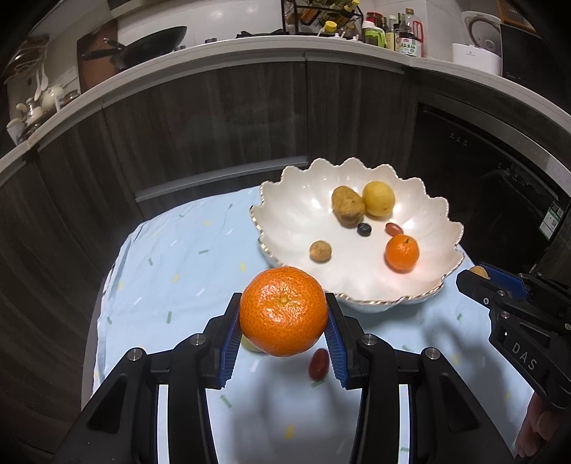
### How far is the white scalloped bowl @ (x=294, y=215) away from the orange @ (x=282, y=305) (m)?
~0.251 m

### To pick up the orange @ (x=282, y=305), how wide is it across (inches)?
~1.6 in

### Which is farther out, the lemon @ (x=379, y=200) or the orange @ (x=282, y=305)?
The lemon

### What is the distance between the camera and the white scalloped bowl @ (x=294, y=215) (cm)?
~33.1 cm

